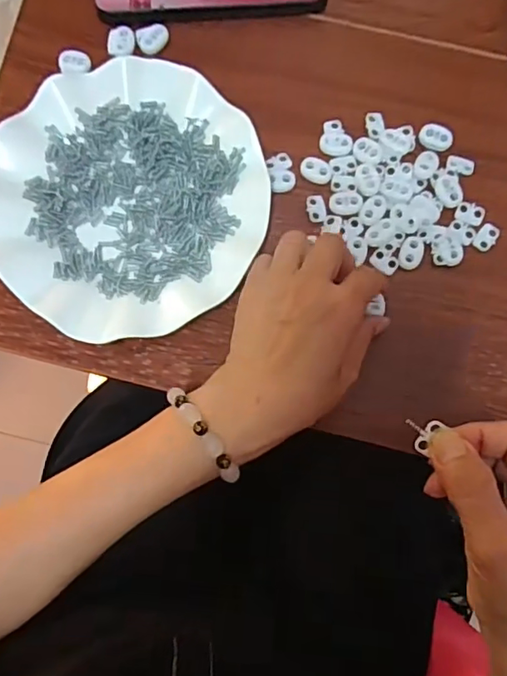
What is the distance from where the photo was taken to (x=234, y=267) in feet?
1.158

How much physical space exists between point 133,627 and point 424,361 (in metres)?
0.278

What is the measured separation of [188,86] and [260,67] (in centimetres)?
5.8

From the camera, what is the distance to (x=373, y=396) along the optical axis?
1.162ft

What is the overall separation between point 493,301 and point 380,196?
10.5 cm

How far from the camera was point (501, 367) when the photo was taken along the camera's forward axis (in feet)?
1.164

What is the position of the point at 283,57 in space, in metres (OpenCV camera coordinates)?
(0.021, -0.194, 0.410)

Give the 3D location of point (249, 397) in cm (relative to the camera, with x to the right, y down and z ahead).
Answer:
(-0.2, 3.3, 28.4)

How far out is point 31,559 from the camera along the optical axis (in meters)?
0.277

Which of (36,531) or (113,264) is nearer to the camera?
(36,531)

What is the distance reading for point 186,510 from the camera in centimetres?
39.8

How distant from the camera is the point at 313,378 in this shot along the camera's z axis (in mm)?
288

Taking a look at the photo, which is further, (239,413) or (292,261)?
(292,261)

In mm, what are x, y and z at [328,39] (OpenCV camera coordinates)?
(53, -208, 415)

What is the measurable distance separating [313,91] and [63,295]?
225 mm

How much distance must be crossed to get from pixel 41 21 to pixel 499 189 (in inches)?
13.89

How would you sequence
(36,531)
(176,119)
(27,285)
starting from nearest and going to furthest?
(36,531) → (27,285) → (176,119)

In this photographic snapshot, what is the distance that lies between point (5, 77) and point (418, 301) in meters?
0.335

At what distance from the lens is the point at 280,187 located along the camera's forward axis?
1.259 feet

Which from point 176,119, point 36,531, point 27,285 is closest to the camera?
point 36,531

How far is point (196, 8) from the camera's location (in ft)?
1.362

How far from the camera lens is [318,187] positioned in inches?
15.19
